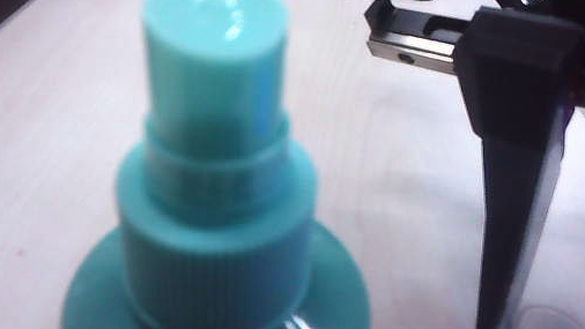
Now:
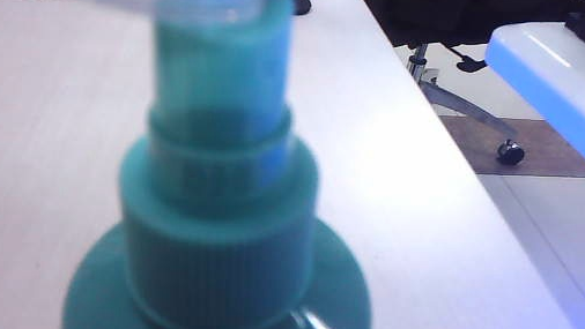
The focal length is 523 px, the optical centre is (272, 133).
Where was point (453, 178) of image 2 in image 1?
[581, 145]
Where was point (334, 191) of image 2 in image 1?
[469, 146]
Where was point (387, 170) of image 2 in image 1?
hidden
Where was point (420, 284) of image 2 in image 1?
[552, 224]
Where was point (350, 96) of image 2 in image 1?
hidden
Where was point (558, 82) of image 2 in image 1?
out of view
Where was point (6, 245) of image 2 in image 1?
hidden
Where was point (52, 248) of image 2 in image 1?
hidden
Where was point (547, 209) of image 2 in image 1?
out of view
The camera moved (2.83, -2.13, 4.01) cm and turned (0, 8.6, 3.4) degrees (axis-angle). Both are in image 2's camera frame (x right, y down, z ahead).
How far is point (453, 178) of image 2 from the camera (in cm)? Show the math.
Same point in image 1: (581, 145)
Lens distortion: small
With the camera's turn undone = (581, 145) rotated by (0, -8.6, -3.4) degrees = (483, 129)
Disparity in y = 129 − 178 = -49 px
Pixels from centre = 129 − 133 = -4 px
Depth = (focal length × move down − pixels from centre × move ahead) ÷ disparity = (523 × (-2.13) − (-4) × 4.01) ÷ (-49) = (-1113.99 − (-16.04)) ÷ (-49) = -1097.95 ÷ (-49) = 22.4 cm
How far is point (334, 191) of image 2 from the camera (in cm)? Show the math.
Same point in image 1: (469, 146)
Lens distortion: small
With the camera's turn undone = (469, 146) rotated by (0, -8.6, -3.4) degrees = (384, 137)
Disparity in y = 137 − 191 = -54 px
Pixels from centre = 137 − 133 = 4 px
Depth = (focal length × move down − pixels from centre × move ahead) ÷ disparity = (523 × (-2.13) − 4 × 4.01) ÷ (-54) = (-1113.99 − 16.04) ÷ (-54) = -1130.03 ÷ (-54) = 20.9 cm
